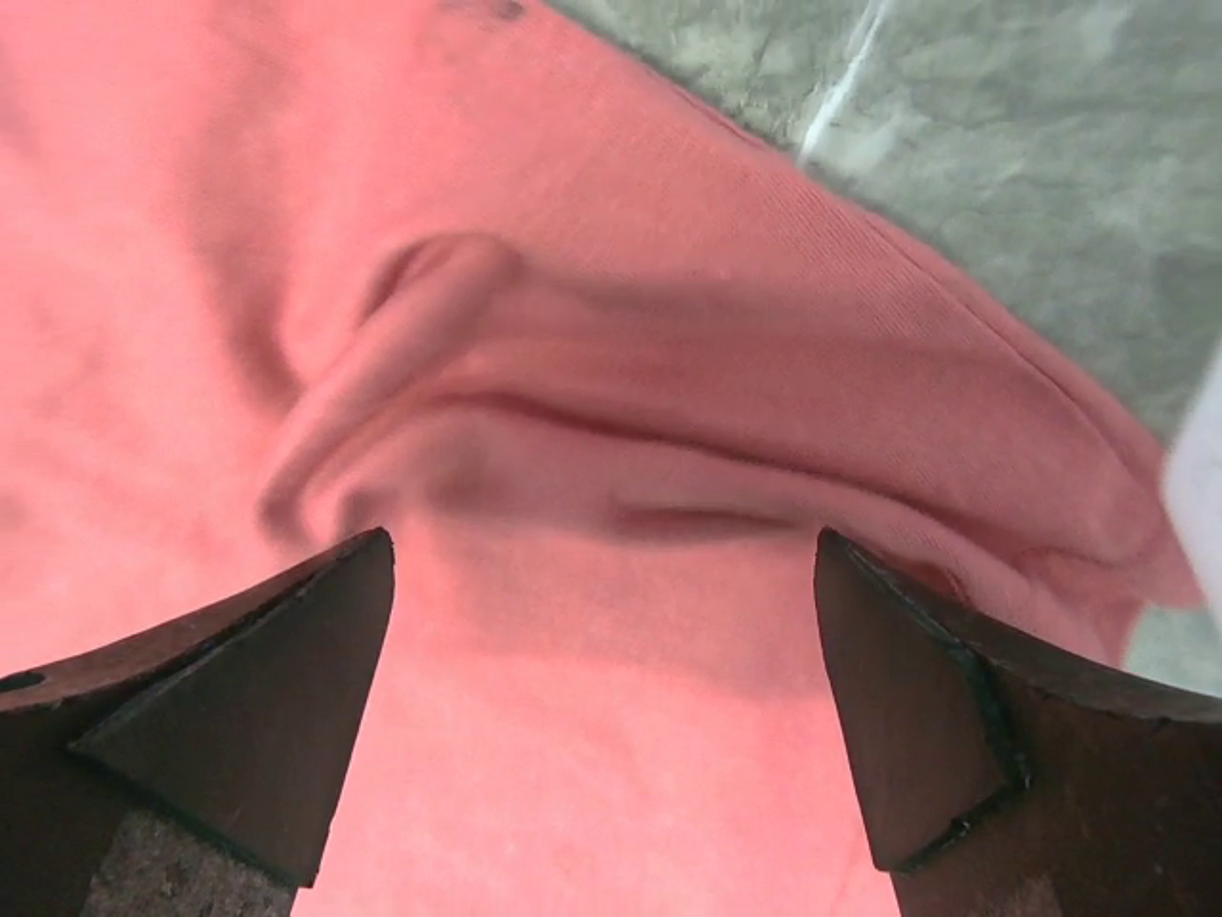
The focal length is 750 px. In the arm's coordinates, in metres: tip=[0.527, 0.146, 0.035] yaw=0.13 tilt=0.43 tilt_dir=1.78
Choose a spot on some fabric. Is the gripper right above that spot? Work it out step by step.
Fabric: pixel (409, 266)
Spot straight below the gripper: (602, 521)
Offset right in the image ~ -0.034 m
Offset up in the image ~ 0.053 m
Image right, in the arm's axes = (cos(yaw), sin(yaw)) = (cos(0.13), sin(0.13)) = (0.992, 0.130)
Image up, in the arm's axes = (-sin(yaw), cos(yaw)) = (-0.130, 0.992)
Move = offset right * image right + offset up * image up = -0.034 * (0.992, 0.130) + 0.053 * (-0.130, 0.992) = (-0.041, 0.048) m
New position = tip + move = (0.527, 0.146) + (-0.041, 0.048) = (0.486, 0.194) m
Distance to move = sqrt((-0.041)**2 + 0.048**2) = 0.063 m
Lined up (within 0.02 m)? 0.063 >= 0.02, so no
